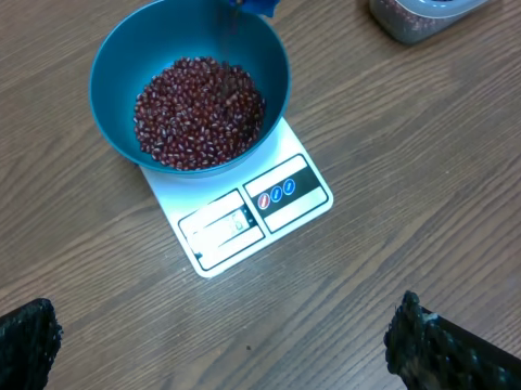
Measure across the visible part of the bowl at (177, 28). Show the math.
True span ≈ 16.6 cm
Edges: (90, 87), (290, 87)
Span in pixels = 290 - 90 = 200 px
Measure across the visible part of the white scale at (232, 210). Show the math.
True span ≈ 15.2 cm
Edges: (172, 225), (307, 152)
Span in pixels = sqrt((307 - 172)^2 + (225 - 152)^2) = 153 px
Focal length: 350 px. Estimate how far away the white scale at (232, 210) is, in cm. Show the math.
Distance = focal length * true span / span in pixels = 350 * 15.2 / 153 = 34.8 cm
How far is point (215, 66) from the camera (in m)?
0.347
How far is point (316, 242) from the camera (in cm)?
34.9
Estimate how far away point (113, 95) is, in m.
0.320
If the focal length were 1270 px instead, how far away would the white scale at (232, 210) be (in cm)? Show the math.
Distance = focal length * true span / span in pixels = 1270 * 15.2 / 153 = 126.2 cm
